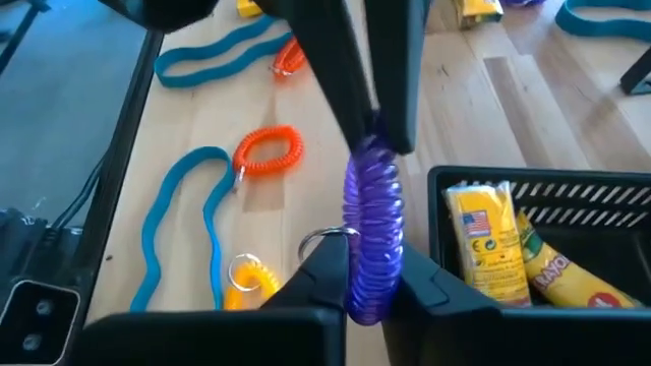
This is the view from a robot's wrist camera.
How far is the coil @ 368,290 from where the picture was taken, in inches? That's 2.9 inches.
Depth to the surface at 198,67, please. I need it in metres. It's about 0.324 metres away.
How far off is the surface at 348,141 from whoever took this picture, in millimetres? The depth is 75 millimetres.
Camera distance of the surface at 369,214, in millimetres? Roughly 72 millimetres from the viewpoint.
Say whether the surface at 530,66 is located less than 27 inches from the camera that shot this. Yep.
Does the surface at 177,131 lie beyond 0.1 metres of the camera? Yep.
